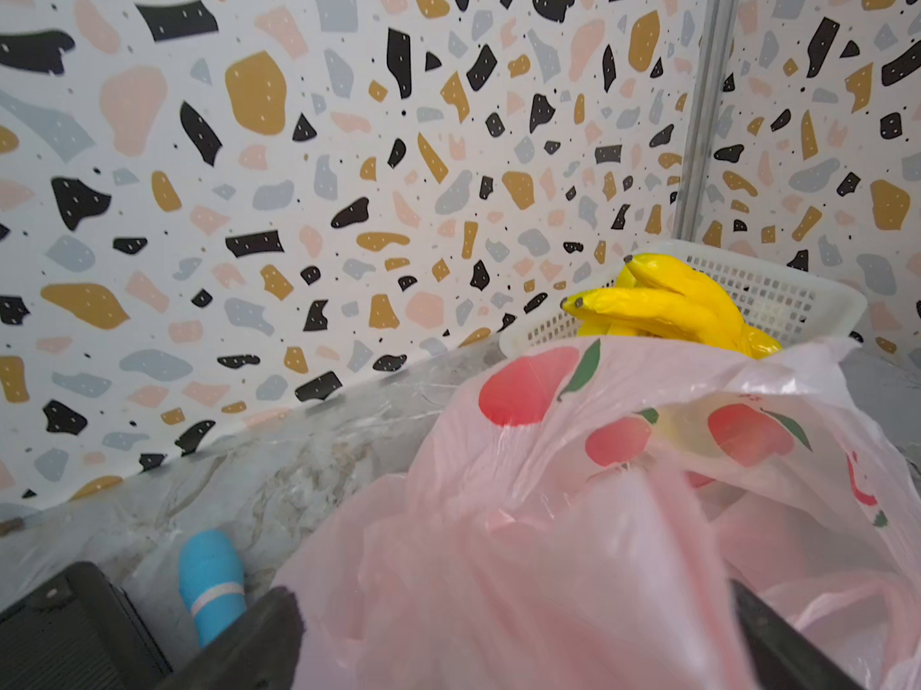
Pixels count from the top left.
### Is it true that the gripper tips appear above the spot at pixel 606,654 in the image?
yes

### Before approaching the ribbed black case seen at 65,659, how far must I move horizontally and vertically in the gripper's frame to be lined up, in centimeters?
left: 29.1, down: 20.8

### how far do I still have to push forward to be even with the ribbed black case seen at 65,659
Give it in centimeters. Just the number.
11.0

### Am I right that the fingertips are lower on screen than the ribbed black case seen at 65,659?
no

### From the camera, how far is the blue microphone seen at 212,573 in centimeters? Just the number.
35.3

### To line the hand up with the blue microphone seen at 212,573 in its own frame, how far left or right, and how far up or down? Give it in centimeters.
left: 23.7, down: 21.7

